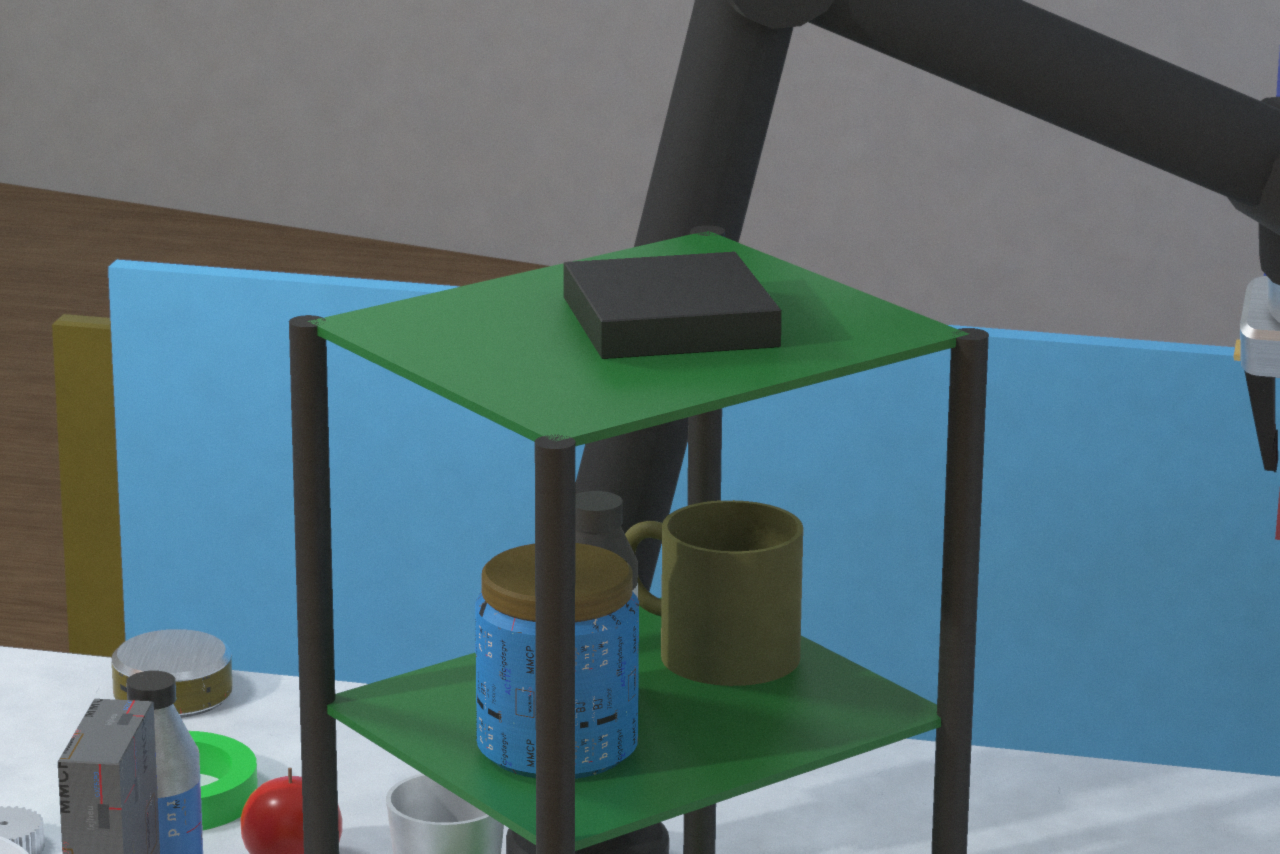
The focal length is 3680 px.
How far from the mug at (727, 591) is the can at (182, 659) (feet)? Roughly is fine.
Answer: 2
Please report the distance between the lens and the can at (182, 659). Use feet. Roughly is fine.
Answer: 9
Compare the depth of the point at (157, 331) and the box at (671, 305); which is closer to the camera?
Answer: box at (671, 305)
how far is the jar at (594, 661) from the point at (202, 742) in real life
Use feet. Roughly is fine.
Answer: 2
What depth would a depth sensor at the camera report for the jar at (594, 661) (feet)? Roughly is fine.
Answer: 6
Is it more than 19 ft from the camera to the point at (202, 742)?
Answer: no
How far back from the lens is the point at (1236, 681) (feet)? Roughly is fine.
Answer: 9
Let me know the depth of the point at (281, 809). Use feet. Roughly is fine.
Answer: 8
